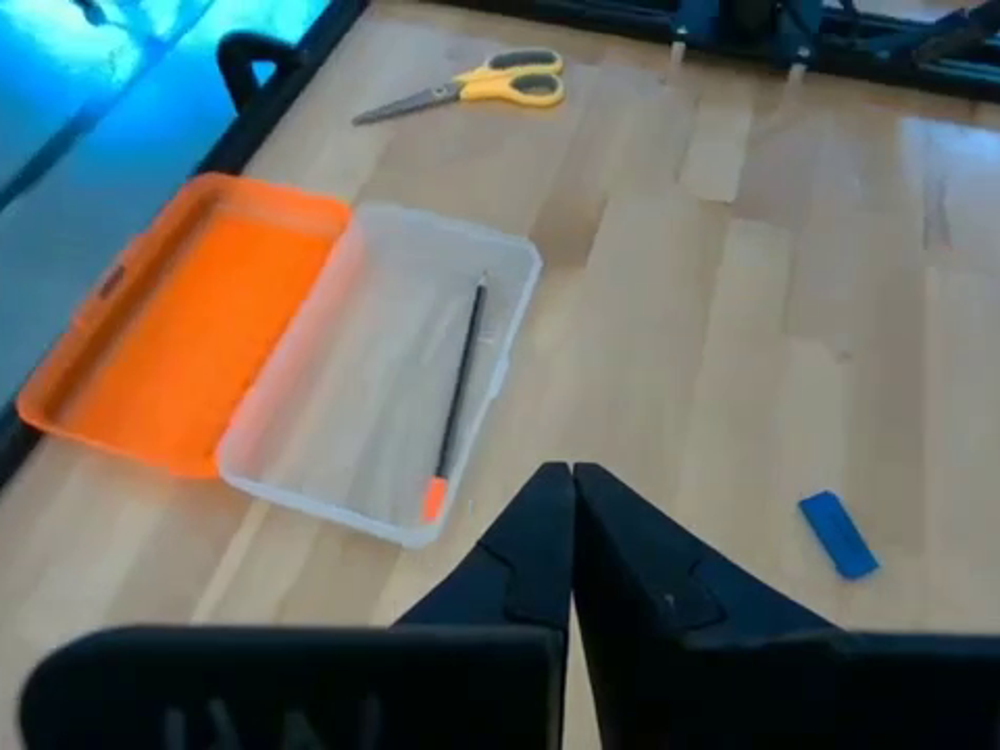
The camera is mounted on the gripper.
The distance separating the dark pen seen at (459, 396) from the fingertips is 31.8 cm.
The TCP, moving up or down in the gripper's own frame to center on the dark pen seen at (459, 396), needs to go 9.8 cm down.
